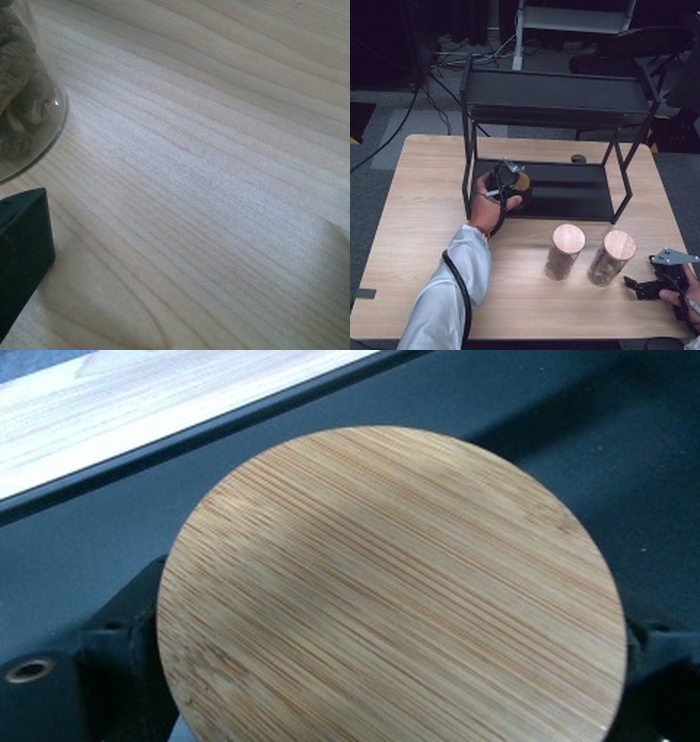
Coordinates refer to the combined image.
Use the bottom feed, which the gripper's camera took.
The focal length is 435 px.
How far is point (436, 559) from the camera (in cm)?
7.5
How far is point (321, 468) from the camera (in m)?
0.09
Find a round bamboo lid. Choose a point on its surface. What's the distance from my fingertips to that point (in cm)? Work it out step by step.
Where the fingertips would meet: pixel (363, 581), depth: about 11.2 cm
Round bamboo lid: pixel (392, 623), depth: about 7.1 cm
Forward = object depth - fingertip depth = 7.1 - 11.2 = -4.1 cm
Right of the fingertips: about 0.1 cm
Down from the fingertips: about 0.6 cm
Distance = sqrt(forward^2 + right^2 + down^2) = sqrt((-4.1)^2 + 0.1^2 + 0.6^2) = 4.1 cm
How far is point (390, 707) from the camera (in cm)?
6.5
